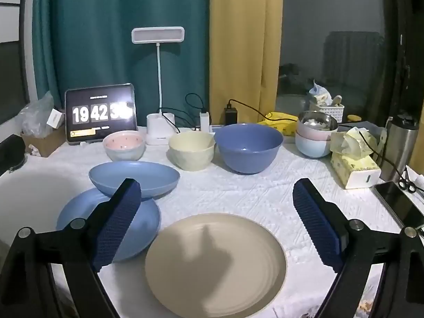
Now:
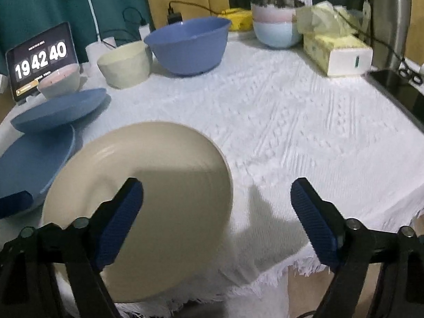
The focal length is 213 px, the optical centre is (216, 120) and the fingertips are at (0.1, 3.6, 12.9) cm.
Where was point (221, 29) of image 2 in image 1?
[277, 148]
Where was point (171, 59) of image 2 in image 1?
[232, 158]
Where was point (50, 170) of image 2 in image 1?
[142, 235]
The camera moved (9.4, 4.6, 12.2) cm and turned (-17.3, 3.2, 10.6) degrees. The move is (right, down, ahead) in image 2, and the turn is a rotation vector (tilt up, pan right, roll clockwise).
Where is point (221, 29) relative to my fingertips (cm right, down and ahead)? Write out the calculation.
Match in image 1: (277, 148)
Lens distortion: too large to triangulate
Depth ≈ 31.8 cm
Right of the camera ≈ 0.8 cm
Down from the camera ≈ -14.4 cm
From the fingertips = (right, down, depth) - fingertips = (0.8, -14.4, 31.8) - (0.1, 3.6, 12.9) = (0.7, -18.0, 18.9) cm
If I closed now, would that point be between the fingertips? no
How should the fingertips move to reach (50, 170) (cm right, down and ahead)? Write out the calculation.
Match in image 1: (142, 235)
Lens distortion: too large to triangulate
Depth ≈ 21.9 cm
Right of the camera ≈ -22.6 cm
Down from the camera ≈ 6.9 cm
From the fingertips = (right, down, depth) - fingertips = (-22.6, 6.9, 21.9) - (0.1, 3.6, 12.9) = (-22.7, 3.3, 9.0) cm
If I closed now, would that point be between the fingertips? no
